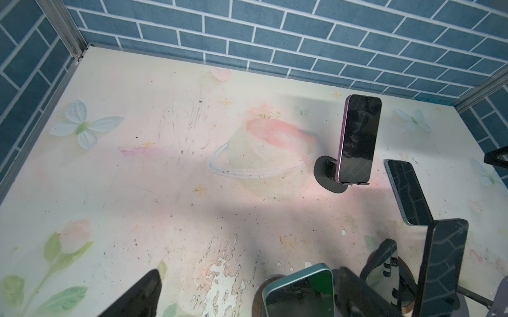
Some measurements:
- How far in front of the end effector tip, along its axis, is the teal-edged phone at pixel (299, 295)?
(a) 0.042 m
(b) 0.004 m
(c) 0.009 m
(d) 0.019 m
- a
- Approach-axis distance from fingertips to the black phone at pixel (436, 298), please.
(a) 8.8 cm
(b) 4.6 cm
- a
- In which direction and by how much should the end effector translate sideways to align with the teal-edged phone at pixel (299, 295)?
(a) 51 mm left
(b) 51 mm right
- b
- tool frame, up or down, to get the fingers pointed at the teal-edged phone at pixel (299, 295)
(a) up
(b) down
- b
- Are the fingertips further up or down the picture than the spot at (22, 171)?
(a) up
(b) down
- b
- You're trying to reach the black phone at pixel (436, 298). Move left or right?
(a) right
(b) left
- a
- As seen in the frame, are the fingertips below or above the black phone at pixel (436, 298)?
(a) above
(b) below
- a
